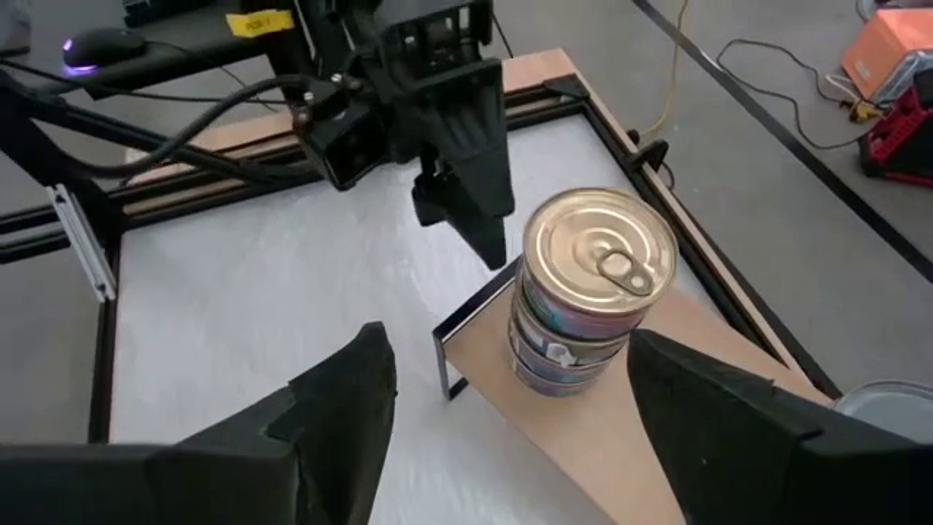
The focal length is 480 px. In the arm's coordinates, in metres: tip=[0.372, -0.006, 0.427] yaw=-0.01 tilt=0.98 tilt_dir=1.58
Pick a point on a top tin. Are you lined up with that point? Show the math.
Top tin: at (598, 255)
Going straight down, the gripper lands: below the picture
Gap right in the picture ≈ 0.050 m
Gap up in the picture ≈ 0.099 m
Picture right, in the arm's axes = (cos(yaw), sin(yaw)) = (cos(-0.01), sin(-0.01)) = (1.000, -0.010)
Picture up, in the arm's axes = (-sin(yaw), cos(yaw)) = (0.010, 1.000)
Move = gap right × picture right + gap up × picture up = 0.050 × (1.000, -0.010) + 0.099 × (0.010, 1.000) = (0.051, 0.099) m
New position = tip + move = (0.372, -0.006) + (0.051, 0.099) = (0.423, 0.093) m
Length of the move = √(0.051² + 0.099²) = 0.111 m
Lined up (within 0.02 m)? 0.111 ≥ 0.02, so no
